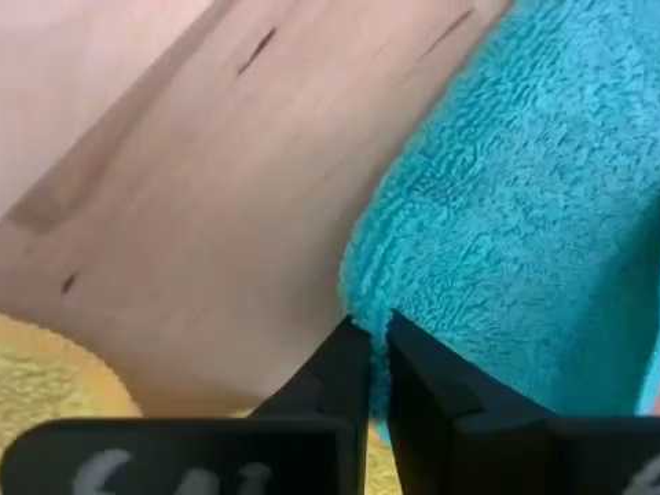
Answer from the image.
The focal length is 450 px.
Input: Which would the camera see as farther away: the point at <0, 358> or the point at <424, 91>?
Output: The point at <424, 91>
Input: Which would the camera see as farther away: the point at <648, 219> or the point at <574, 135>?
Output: The point at <648, 219>
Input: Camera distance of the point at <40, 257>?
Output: 8.9 cm
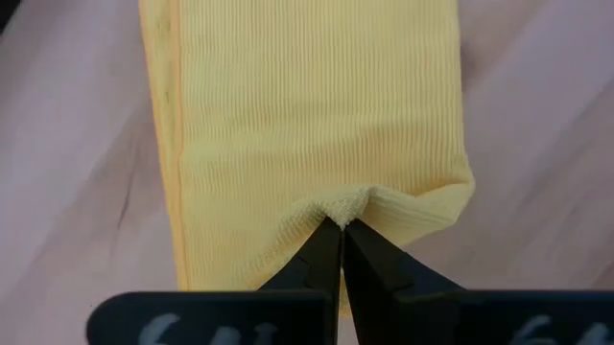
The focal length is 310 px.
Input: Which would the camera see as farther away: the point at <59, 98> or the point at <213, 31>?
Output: The point at <59, 98>
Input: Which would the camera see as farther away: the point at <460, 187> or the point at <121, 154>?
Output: The point at <121, 154>
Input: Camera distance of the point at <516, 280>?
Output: 14.5 cm
